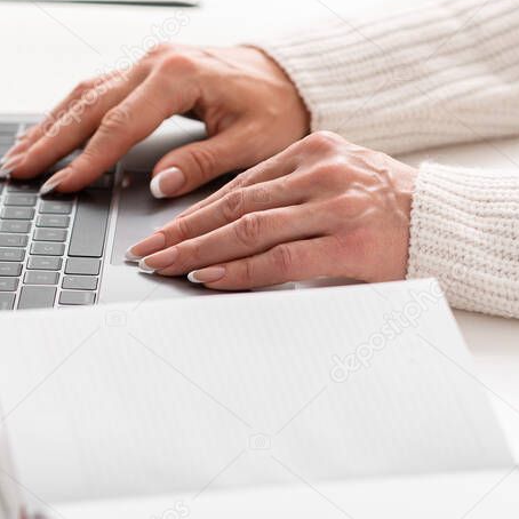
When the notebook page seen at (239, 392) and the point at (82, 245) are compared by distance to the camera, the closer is the notebook page seen at (239, 392).
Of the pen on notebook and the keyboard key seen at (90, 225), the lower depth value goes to the keyboard key.
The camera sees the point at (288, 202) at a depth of 96.5 cm.
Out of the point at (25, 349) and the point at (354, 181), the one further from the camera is the point at (354, 181).
